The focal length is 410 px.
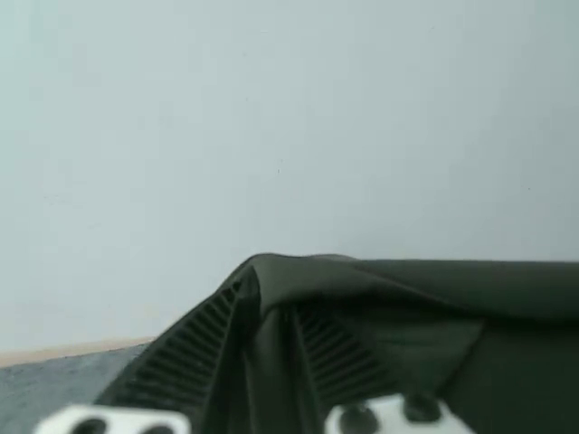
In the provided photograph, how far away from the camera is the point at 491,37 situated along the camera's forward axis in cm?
37.2

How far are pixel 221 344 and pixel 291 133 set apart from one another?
305mm

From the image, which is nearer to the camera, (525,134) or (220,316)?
(220,316)

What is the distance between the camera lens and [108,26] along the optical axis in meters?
0.331

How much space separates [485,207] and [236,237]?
0.877 feet

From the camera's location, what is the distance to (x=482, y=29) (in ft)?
1.209

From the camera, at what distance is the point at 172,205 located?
15.64 inches

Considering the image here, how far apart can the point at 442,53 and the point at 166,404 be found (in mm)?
384

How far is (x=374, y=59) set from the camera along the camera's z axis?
0.368 m

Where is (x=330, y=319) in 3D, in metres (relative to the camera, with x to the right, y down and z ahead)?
(0.011, 0.027, 0.108)

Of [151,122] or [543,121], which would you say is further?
[543,121]

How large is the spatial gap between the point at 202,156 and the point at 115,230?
0.114 metres

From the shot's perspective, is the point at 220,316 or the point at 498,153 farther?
the point at 498,153

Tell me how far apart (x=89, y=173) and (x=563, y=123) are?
462mm

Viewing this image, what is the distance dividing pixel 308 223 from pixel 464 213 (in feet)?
0.554

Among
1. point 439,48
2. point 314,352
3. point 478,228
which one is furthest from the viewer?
point 478,228

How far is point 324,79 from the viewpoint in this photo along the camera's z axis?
1.210 ft

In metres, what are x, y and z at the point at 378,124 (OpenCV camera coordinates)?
(0.087, -0.090, 0.390)

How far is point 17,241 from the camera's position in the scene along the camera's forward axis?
0.390 m

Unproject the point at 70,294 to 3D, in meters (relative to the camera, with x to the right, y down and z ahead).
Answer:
(-0.226, 0.079, 0.424)

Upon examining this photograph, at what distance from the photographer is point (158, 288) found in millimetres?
437

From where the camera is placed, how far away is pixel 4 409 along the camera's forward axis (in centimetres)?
40.8

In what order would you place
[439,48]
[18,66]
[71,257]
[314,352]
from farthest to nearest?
[71,257], [439,48], [18,66], [314,352]
